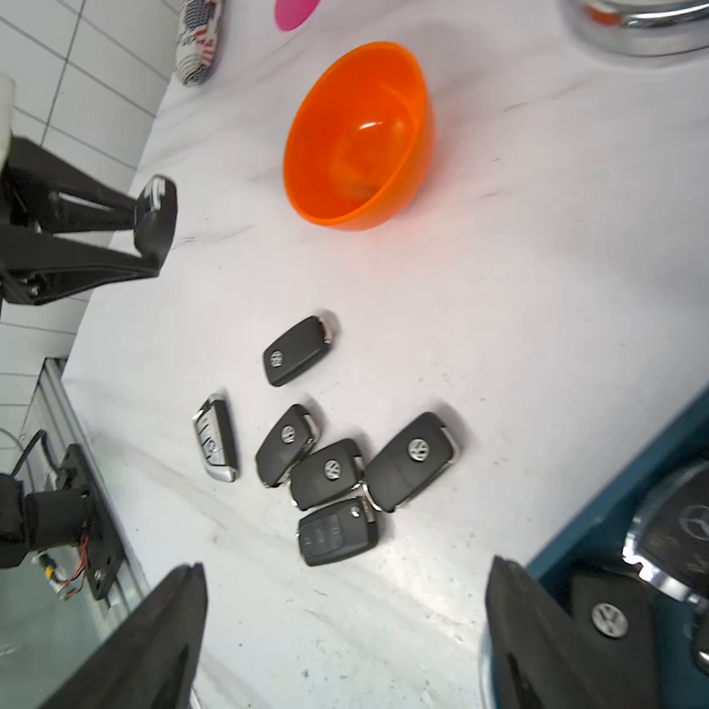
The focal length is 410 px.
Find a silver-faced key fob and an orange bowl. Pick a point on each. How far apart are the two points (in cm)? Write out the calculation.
Silver-faced key fob: pixel (213, 425), depth ≈ 37.7 cm
Orange bowl: pixel (359, 149), depth ≈ 30.8 cm
Gap in the image plane ≈ 24.4 cm
Depth gap = 37.7 − 30.8 = 6.9 cm
Distance = √(gap in the image plane² + depth gap²) = √(24.4² + 6.9²) = 25.4 cm
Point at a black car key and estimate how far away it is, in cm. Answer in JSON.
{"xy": [335, 531], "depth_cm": 27.6}
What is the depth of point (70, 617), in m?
0.516
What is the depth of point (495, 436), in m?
0.239
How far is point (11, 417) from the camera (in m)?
0.700
